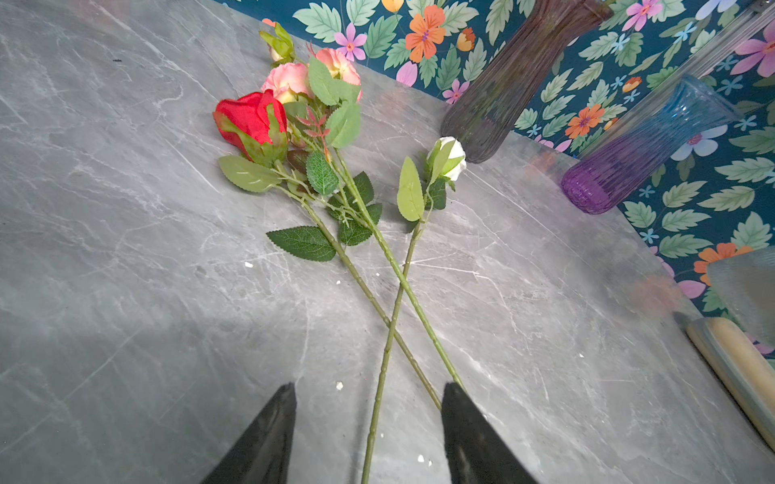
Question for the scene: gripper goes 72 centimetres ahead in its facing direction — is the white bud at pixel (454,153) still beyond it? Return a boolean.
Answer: false
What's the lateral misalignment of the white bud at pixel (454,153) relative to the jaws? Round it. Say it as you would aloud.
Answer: right by eleven centimetres
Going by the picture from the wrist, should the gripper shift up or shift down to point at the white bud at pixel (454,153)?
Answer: up
